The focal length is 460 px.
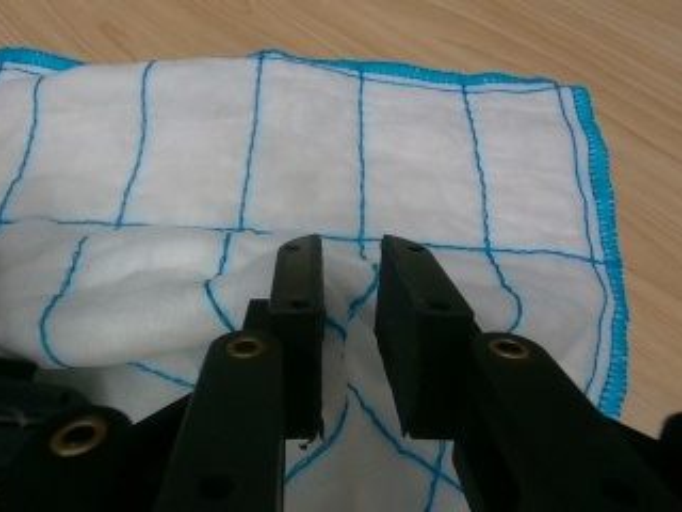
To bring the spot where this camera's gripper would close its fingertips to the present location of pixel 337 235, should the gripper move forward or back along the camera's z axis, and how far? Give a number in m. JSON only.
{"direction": "forward", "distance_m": 0.061}

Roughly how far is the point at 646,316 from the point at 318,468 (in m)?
0.124

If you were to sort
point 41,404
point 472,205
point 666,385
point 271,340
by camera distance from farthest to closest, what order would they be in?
1. point 472,205
2. point 666,385
3. point 41,404
4. point 271,340

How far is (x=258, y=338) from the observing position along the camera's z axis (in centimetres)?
7.2

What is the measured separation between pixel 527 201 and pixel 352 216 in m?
0.069

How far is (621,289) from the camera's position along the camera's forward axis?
0.171 m

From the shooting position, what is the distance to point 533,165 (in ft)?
0.641

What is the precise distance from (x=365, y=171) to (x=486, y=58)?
90 millimetres

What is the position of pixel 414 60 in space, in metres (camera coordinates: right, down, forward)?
(0.034, -0.092, 0.221)

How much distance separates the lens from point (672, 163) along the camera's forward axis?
0.656ft

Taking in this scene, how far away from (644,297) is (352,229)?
4.13 inches

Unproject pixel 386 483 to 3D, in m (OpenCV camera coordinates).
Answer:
(0.012, 0.059, 0.122)

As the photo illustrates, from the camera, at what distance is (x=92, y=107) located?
191 mm

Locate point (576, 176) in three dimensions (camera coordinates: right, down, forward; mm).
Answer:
(94, -32, 194)

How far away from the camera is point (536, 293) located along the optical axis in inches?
6.60

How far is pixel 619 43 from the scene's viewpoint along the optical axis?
0.233 metres

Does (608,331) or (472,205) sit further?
(472,205)

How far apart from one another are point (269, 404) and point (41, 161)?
17.7 centimetres

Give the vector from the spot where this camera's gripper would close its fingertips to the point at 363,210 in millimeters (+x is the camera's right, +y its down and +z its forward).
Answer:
(9, -24, 68)

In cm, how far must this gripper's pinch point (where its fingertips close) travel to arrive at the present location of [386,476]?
5.4

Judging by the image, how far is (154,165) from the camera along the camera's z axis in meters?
0.183

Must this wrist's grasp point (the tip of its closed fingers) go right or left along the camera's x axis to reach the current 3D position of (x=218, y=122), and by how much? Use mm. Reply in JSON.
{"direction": "left", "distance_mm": 53}

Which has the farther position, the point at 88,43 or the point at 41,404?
the point at 88,43

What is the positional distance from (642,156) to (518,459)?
189mm

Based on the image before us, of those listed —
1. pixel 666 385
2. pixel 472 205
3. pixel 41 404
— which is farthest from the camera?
pixel 472 205

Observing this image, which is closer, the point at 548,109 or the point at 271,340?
the point at 271,340

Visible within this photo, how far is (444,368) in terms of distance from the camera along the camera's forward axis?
0.078 m
